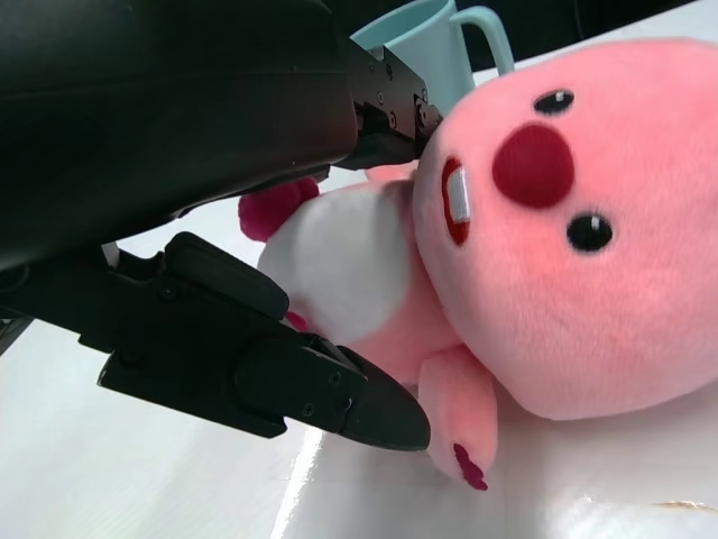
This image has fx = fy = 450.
From the lens, the doll at <561, 257> is about 109 mm away.
Comparing how far the spot at <689, 444> and the spot at <173, 42> are from the camera, the nearer is the spot at <173, 42>.
Relative to the camera, the spot at <245, 88> sits at a depth of 72 mm.
Ranking the spot at <240, 423> and the spot at <690, 521> by depth, the farther comes out as the spot at <690, 521>.
In the comparison between the spot at <209, 156> and the spot at <337, 146>, the closer to the camera is the spot at <209, 156>.
